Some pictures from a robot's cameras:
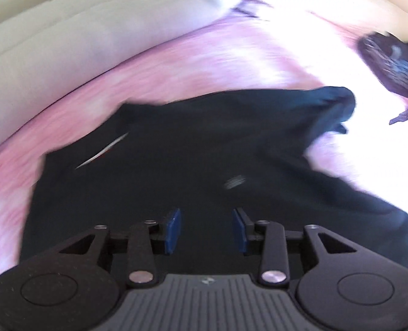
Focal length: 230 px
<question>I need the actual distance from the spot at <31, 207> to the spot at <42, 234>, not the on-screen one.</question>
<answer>45 millimeters</answer>
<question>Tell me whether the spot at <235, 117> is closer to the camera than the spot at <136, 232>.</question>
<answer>no</answer>
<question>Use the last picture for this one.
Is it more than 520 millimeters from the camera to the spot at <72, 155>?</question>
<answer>no</answer>
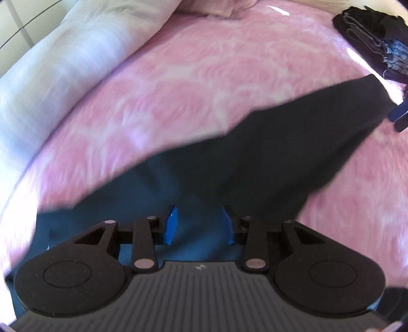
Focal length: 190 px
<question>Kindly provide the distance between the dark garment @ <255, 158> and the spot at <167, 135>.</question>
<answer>107 millimeters</answer>
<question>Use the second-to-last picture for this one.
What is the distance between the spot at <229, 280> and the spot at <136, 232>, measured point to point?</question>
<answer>50 millimeters</answer>
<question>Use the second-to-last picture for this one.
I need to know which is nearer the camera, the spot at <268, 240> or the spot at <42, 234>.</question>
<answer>the spot at <268, 240></answer>
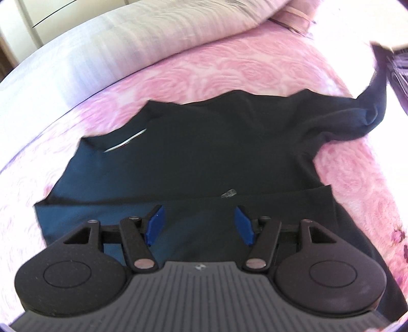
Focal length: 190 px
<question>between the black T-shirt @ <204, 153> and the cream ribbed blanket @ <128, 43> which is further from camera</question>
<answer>the cream ribbed blanket</answer>
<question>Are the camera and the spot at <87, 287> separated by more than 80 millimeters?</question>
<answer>no</answer>
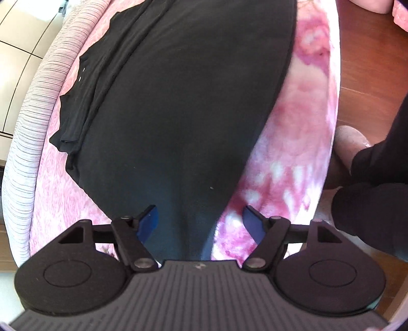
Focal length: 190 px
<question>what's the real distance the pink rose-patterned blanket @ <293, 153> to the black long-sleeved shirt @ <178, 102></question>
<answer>146 millimeters</answer>
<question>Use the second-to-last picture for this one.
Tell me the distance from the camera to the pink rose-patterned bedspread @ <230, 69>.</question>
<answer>361 millimeters</answer>
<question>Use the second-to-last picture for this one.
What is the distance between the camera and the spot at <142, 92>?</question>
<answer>354 millimeters</answer>
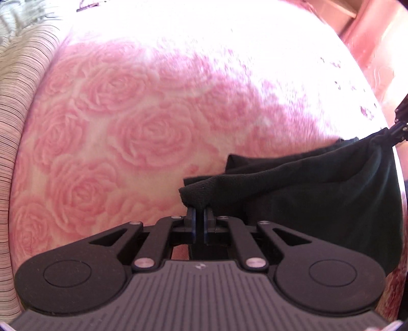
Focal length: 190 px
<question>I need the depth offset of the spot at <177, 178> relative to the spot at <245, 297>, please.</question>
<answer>186 millimeters</answer>
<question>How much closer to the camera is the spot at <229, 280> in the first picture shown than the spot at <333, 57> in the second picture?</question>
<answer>238 millimeters</answer>
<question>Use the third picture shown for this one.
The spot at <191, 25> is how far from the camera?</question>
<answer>358 millimeters</answer>
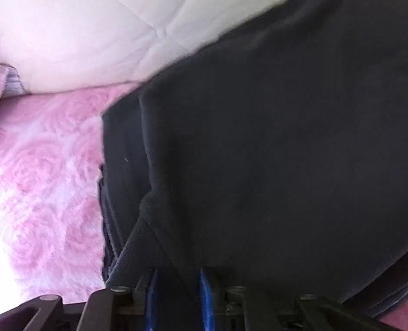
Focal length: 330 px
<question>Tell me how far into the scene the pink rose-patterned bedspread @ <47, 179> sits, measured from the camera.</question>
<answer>404 millimeters</answer>
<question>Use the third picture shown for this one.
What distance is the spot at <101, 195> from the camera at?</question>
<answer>254 millimeters</answer>
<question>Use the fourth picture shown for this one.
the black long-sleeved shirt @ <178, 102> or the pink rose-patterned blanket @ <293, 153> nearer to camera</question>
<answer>the pink rose-patterned blanket</answer>
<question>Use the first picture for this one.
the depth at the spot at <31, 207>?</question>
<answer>236 millimeters</answer>
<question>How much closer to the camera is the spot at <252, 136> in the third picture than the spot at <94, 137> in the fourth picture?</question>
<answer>44 millimeters</answer>
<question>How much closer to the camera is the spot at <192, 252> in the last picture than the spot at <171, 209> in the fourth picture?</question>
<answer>57 millimeters</answer>
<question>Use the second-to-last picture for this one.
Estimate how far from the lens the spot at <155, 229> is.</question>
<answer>90 millimeters</answer>
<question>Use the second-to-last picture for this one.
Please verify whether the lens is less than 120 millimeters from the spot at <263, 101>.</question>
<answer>no</answer>
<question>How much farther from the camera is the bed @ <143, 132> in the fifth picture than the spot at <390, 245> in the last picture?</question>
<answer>112 millimeters</answer>
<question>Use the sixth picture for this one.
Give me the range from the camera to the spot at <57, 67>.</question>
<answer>469 millimeters</answer>
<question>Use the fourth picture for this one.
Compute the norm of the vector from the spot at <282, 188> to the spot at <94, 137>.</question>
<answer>329 millimeters</answer>
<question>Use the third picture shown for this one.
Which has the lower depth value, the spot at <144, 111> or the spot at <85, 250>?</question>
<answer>the spot at <85, 250></answer>
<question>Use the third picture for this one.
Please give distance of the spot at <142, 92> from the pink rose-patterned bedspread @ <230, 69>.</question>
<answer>189 millimeters</answer>
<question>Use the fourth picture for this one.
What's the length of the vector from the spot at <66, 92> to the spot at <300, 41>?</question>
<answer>631 millimeters</answer>
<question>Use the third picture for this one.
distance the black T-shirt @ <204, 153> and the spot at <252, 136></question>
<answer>76 millimeters</answer>
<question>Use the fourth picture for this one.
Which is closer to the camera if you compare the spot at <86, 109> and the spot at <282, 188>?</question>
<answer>the spot at <282, 188></answer>
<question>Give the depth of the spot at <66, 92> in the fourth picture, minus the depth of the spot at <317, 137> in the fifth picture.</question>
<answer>190 millimeters</answer>
